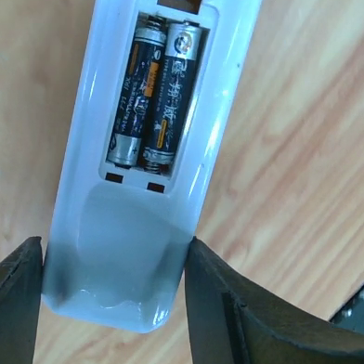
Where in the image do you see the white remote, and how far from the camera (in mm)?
(127, 223), 128 mm

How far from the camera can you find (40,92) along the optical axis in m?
0.143

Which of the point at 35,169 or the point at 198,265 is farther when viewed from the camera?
the point at 35,169

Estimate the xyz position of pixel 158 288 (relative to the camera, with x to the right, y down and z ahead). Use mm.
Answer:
(-8, 36, 135)

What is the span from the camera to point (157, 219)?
12.9cm

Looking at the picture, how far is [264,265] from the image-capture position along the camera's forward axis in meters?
0.179

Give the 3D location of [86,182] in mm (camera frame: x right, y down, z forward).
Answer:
(-30, 0, 122)

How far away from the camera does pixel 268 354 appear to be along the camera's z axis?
7.1cm

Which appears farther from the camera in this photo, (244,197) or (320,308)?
(320,308)

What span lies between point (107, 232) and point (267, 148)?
0.231 ft

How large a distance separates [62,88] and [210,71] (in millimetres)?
56

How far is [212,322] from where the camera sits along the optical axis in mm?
107

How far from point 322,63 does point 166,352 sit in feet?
0.466

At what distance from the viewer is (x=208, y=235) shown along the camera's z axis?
0.559ft

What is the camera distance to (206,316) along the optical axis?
113 mm

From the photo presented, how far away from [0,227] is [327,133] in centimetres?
13.5

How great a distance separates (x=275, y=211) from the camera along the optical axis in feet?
0.555

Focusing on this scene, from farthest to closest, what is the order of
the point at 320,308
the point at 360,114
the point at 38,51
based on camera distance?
the point at 320,308, the point at 360,114, the point at 38,51
